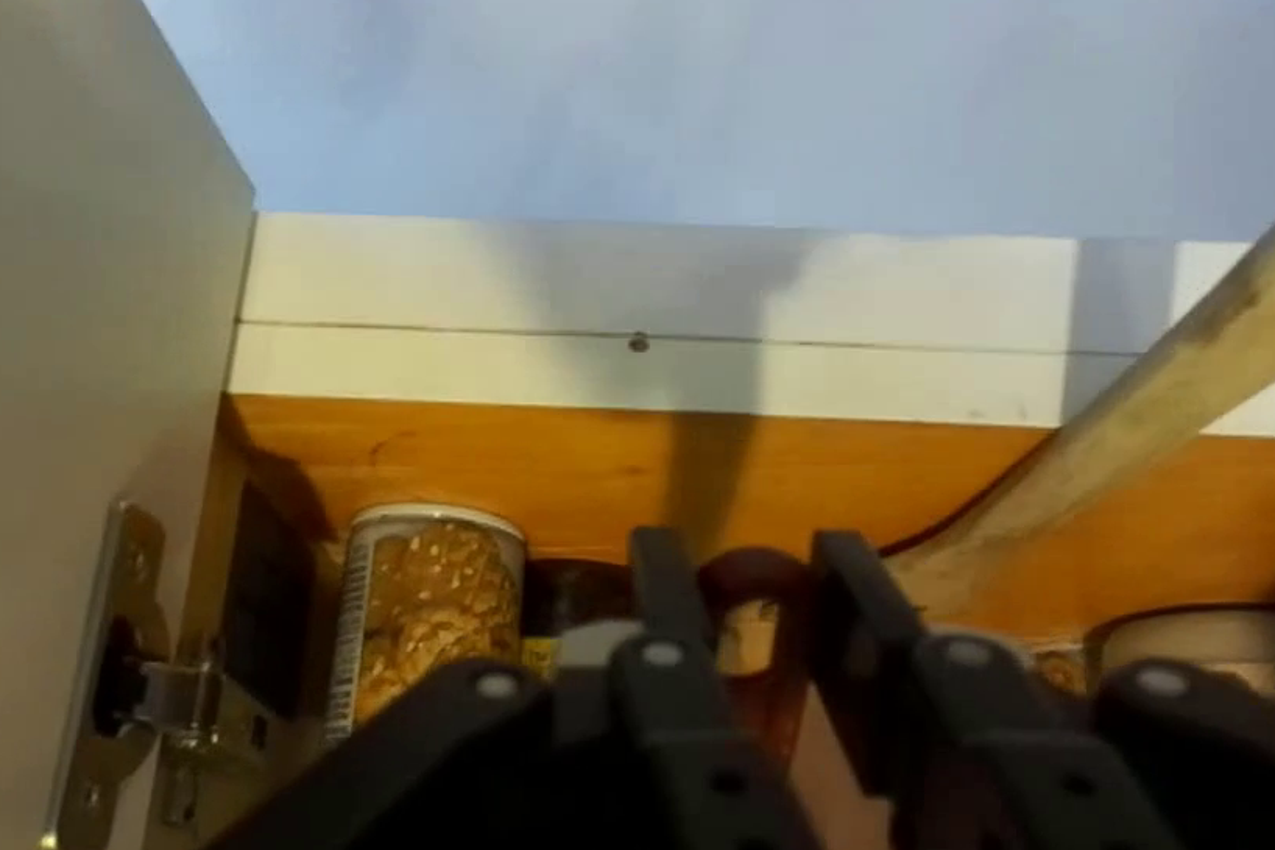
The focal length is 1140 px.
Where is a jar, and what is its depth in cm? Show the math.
Pixel: (435, 593)
Endpoints: (339, 618), (519, 637)
Apparent size = sqrt((519 - 339)^2 + (637 - 618)^2) = 181 px
Actual size: about 5.2 cm
Distance from the camera = focal length * actual size / apparent size = 1140 * 5.2 / 181 = 32.8 cm
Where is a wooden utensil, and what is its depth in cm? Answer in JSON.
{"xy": [1202, 343], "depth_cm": 20.4}
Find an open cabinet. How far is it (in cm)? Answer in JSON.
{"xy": [652, 493], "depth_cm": 30.8}
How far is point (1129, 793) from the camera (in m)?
0.096
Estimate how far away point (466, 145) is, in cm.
60.7
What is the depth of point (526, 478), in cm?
30.1
